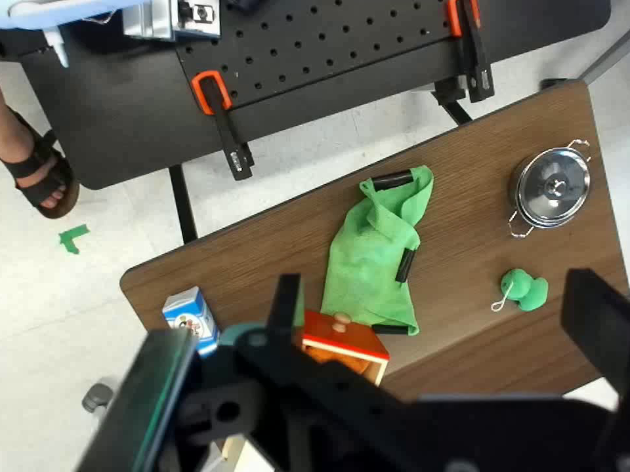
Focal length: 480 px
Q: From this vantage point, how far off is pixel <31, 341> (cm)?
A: About 136.8 centimetres
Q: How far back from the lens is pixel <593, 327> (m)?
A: About 0.137 metres
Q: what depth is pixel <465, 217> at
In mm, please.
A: About 607 millimetres
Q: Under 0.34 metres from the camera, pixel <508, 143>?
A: No
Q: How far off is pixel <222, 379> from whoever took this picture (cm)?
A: About 11.2 centimetres
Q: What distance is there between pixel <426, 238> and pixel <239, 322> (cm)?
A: About 26.2 centimetres
